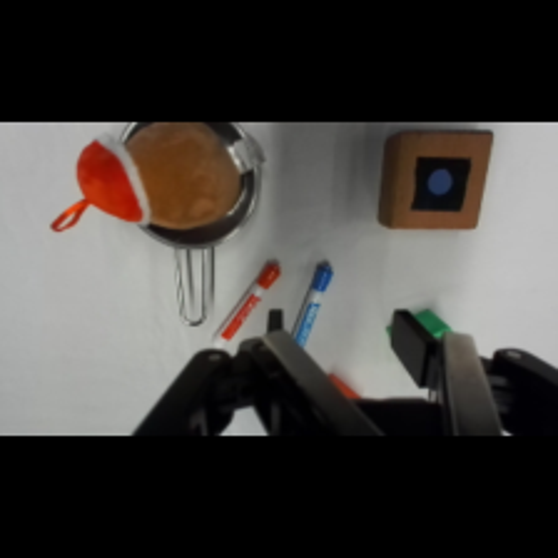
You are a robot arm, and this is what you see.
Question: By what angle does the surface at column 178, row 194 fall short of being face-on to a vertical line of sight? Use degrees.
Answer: 28 degrees

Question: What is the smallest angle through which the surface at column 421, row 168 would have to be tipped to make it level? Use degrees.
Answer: 1 degree

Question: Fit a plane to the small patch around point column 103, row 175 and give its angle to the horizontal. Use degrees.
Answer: 16 degrees

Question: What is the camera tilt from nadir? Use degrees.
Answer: 15 degrees

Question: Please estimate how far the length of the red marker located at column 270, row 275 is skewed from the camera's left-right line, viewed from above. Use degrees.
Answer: 54 degrees

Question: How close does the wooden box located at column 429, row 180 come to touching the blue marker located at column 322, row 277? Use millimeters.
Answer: 70mm

